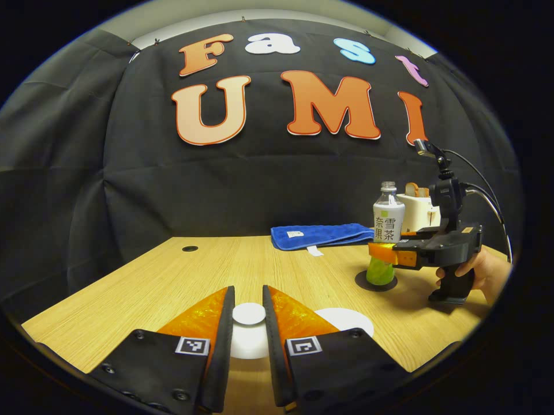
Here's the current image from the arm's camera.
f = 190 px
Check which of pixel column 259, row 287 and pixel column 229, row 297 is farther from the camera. pixel column 259, row 287
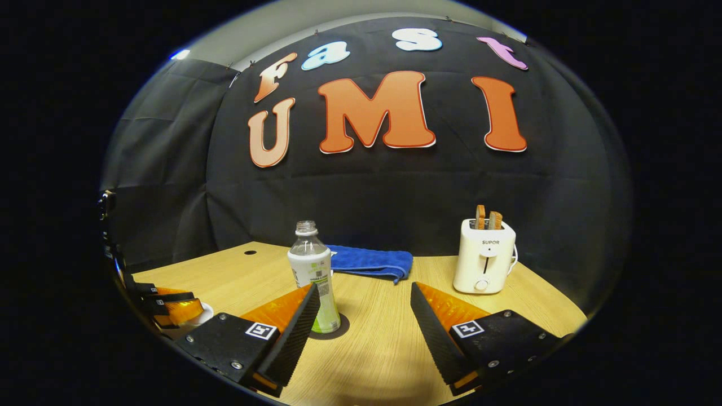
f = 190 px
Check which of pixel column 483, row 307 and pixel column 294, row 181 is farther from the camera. pixel column 294, row 181
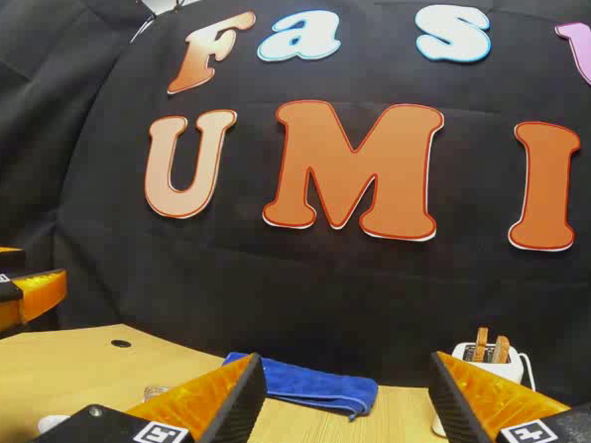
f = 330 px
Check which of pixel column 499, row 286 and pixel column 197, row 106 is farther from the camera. pixel column 197, row 106
